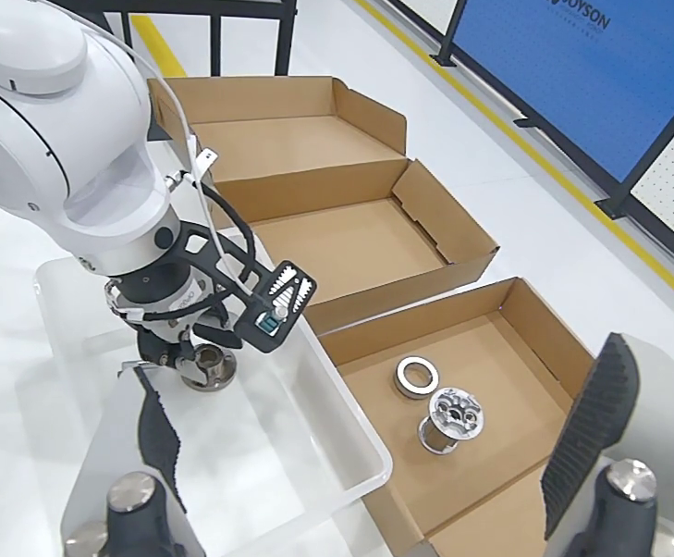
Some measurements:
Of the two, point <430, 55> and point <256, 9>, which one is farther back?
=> point <430, 55>
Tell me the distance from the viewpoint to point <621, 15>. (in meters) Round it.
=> ~1.62 m
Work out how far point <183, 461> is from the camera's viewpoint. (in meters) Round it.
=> ~0.39 m
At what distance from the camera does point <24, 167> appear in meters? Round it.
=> ~0.25 m
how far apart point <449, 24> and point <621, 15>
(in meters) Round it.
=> ~0.89 m
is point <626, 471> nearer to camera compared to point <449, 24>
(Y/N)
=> Y
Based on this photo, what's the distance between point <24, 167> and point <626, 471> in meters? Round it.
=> ~0.29 m
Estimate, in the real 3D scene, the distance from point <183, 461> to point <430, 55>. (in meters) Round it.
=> ~2.50 m
